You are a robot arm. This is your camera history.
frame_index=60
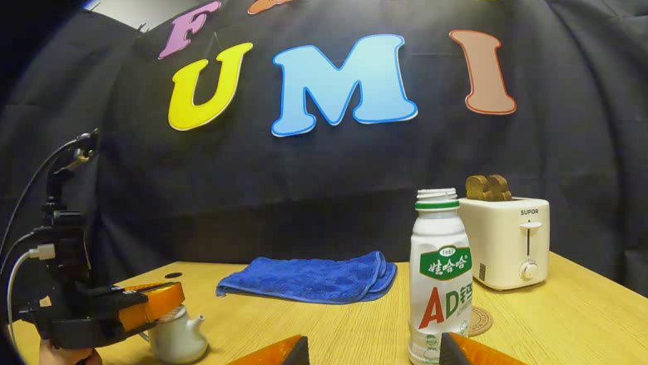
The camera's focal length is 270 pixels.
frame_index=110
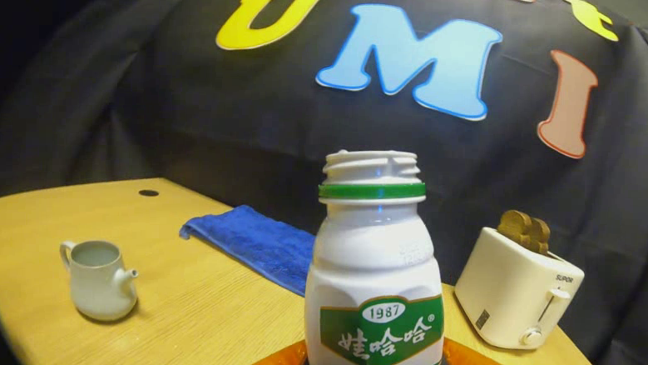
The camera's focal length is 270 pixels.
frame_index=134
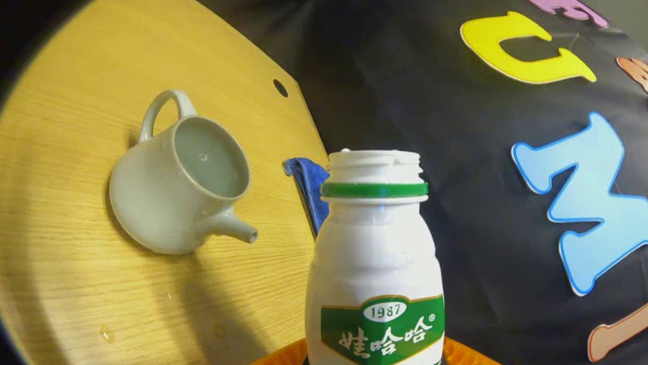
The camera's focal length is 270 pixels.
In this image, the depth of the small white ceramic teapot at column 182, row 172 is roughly 12.6 cm.
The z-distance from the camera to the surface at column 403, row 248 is 7.8 cm.
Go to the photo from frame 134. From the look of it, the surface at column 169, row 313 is 13.5 cm from the camera.
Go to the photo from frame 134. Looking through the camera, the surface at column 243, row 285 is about 20.9 cm away.
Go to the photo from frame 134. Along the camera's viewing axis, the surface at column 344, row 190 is 8.5 cm out.
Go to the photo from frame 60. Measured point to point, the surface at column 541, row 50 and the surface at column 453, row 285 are 84.6 cm apart.
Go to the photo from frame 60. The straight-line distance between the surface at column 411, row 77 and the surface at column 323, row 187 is 38.3 cm.
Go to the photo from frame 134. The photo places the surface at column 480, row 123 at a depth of 46.4 cm.
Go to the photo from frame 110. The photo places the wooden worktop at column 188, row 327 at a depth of 21.9 cm.
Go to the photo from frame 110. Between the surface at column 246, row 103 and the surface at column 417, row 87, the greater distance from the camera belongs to the surface at column 246, row 103.
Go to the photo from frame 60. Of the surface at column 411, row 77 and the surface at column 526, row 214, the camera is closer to the surface at column 526, row 214.
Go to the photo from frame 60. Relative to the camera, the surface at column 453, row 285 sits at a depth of 18.3 cm.
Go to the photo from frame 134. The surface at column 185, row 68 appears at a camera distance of 34.0 cm.
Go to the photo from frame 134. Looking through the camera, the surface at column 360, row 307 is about 7.1 cm away.
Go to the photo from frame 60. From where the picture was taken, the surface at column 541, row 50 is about 50.5 cm away.
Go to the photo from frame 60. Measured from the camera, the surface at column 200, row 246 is 74.6 cm away.
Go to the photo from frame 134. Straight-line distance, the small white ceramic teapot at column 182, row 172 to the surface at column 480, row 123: 53.0 cm.
